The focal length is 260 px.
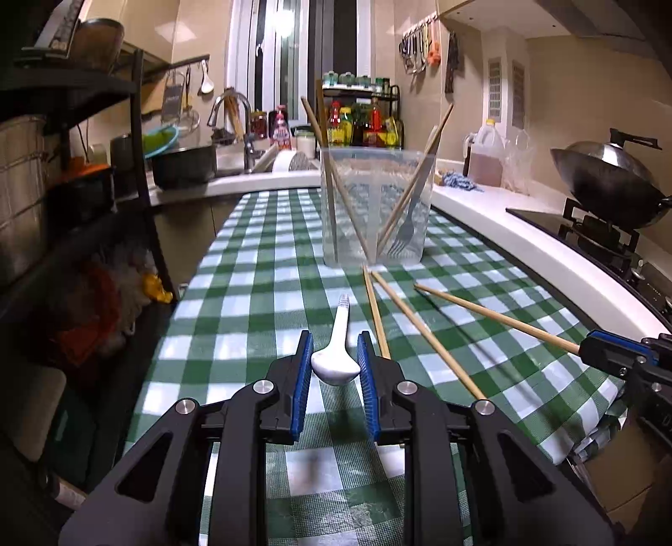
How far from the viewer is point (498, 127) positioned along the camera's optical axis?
29.02 inches

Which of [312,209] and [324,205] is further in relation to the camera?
[312,209]

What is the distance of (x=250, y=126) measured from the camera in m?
1.081

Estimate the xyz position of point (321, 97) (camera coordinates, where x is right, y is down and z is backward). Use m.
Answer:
(-0.017, -0.198, -0.243)

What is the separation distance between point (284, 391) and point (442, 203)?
0.566 meters

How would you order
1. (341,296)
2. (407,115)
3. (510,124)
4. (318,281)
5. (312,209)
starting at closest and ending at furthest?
1. (341,296)
2. (318,281)
3. (312,209)
4. (510,124)
5. (407,115)

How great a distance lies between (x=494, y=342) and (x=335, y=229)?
224mm

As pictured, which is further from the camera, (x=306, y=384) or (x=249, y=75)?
(x=249, y=75)

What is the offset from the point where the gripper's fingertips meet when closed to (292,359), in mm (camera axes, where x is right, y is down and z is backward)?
(-17, -1, 34)

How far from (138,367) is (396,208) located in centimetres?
75.8

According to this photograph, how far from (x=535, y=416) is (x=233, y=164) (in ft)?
4.506

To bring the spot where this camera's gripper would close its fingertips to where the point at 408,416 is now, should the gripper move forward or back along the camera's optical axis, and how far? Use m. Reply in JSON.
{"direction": "back", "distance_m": 0.062}

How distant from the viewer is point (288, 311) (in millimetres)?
258

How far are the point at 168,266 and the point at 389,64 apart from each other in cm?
141.0

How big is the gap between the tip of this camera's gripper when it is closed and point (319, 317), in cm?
12.2

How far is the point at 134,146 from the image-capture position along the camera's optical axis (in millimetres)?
518

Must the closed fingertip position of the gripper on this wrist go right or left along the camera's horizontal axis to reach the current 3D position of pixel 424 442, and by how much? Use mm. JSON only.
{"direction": "right", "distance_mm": 23}

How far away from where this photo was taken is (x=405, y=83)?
966 millimetres

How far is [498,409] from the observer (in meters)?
0.061

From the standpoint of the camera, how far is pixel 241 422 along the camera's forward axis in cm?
6.1

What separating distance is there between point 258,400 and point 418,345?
0.175 meters

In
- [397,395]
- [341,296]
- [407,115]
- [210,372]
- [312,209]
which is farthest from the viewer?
[407,115]

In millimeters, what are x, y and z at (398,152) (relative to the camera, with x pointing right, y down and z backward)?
(72, -142, -274)

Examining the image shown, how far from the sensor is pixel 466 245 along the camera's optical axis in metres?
0.415

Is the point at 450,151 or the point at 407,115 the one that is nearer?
the point at 450,151

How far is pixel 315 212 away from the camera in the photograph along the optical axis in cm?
55.5

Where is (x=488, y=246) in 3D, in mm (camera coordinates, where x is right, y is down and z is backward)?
(278, -49, -415)
